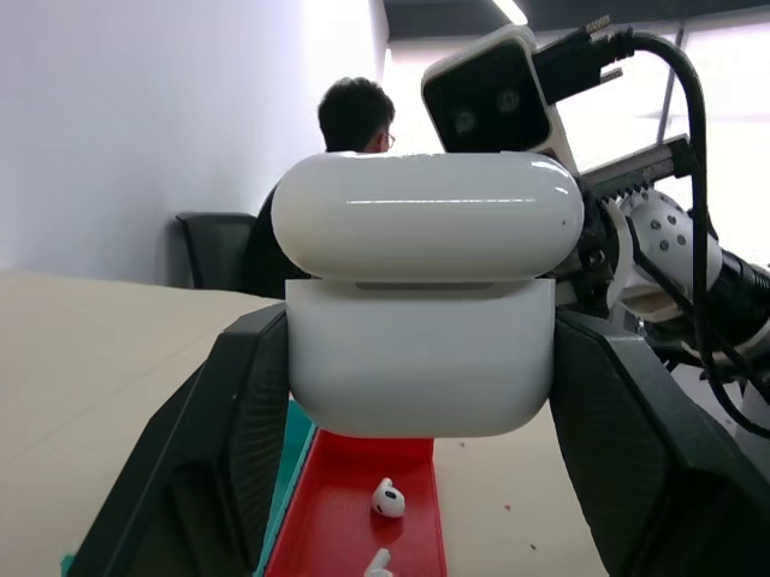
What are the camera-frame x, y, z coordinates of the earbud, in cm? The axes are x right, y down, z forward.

(0.3, 12.4, 27.9)

